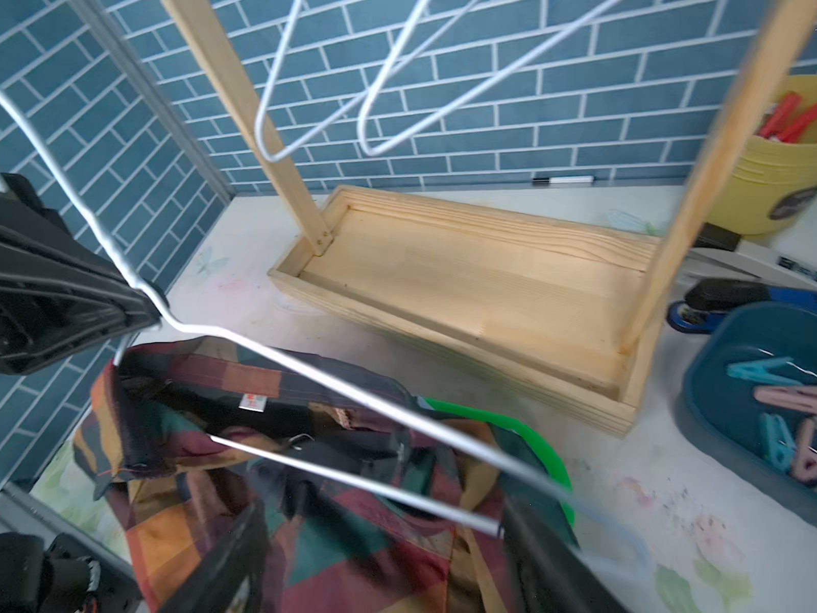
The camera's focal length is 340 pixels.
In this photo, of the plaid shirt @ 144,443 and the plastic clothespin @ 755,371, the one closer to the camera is the plaid shirt.
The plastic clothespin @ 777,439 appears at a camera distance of 33.2 centimeters.
